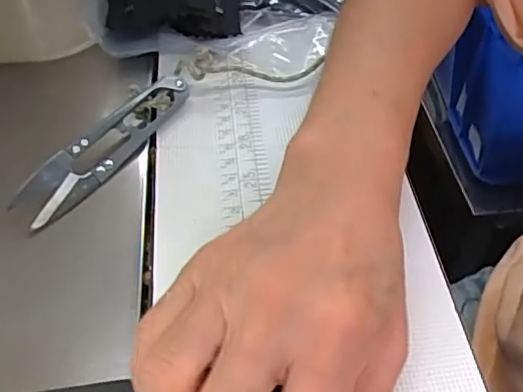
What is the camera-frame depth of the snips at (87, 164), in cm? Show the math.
Edge pixels: (28, 211), (187, 83)
Real size across the line of sight ≈ 9.7 cm
Apparent size = √((187 − 28)² + (211 − 83)²) = 204 px
Focal length ≈ 590 px
Depth = focal length × real size / apparent size = 590 × 9.7 / 204 = 28.1 cm
